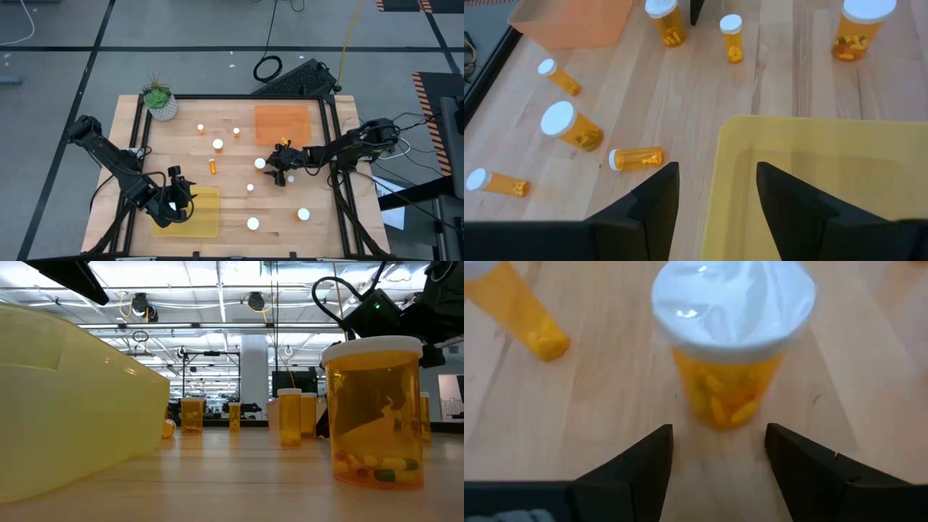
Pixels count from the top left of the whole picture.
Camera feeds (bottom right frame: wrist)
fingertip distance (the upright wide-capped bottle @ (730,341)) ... 0.058 meters.
